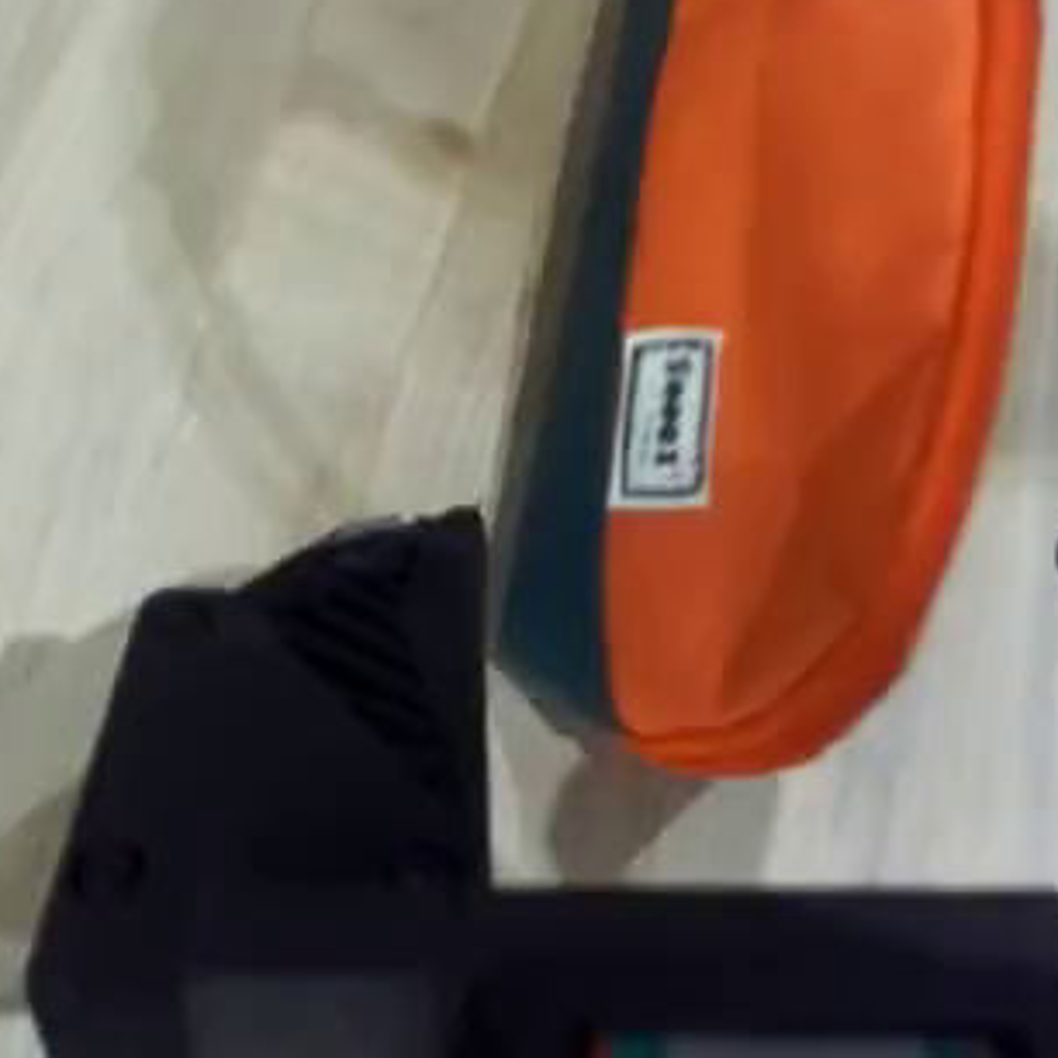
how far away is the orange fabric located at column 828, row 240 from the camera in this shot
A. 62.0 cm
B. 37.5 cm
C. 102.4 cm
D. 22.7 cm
D

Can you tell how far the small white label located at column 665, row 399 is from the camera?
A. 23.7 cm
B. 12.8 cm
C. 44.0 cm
A

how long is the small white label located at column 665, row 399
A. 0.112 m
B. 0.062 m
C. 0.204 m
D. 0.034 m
D

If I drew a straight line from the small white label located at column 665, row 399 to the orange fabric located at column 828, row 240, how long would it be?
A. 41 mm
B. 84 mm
A

